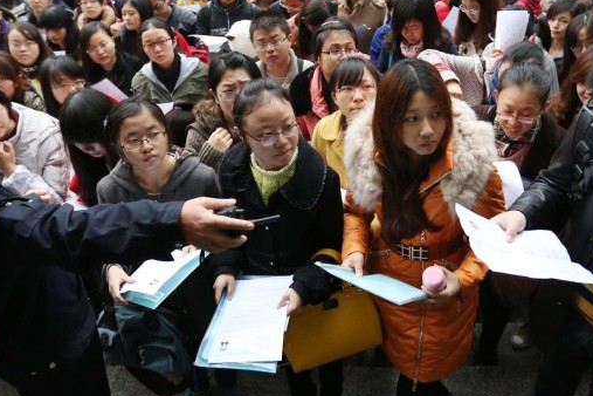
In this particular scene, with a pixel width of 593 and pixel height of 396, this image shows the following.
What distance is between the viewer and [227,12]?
562 cm

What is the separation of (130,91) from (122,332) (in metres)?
2.70

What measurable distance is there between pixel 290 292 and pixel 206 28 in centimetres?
443

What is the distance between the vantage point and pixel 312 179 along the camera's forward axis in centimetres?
221

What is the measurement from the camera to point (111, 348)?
2722 millimetres

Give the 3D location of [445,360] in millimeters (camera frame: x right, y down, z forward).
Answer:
(642, 684, 2227)

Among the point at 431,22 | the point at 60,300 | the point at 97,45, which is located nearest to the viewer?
the point at 60,300

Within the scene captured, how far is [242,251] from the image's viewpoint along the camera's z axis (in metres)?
2.47

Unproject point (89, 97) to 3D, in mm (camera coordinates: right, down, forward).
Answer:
(-1113, -555, 2913)

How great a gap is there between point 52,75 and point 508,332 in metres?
3.58

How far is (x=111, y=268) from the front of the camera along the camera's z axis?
265 cm

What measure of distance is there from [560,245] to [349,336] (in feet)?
3.24

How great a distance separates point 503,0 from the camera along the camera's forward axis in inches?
203

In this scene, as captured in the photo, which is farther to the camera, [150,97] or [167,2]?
[167,2]

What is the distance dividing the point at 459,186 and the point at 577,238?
48 centimetres

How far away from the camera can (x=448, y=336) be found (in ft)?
7.16

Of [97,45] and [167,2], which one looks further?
[167,2]

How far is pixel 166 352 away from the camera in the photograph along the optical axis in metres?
2.63

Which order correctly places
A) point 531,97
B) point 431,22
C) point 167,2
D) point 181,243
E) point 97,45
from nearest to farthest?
point 181,243 < point 531,97 < point 431,22 < point 97,45 < point 167,2

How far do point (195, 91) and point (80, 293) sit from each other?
2275 millimetres

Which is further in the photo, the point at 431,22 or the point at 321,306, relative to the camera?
the point at 431,22

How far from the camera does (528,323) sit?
2.59 meters

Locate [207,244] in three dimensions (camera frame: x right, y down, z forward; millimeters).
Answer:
(-259, 133, 1606)
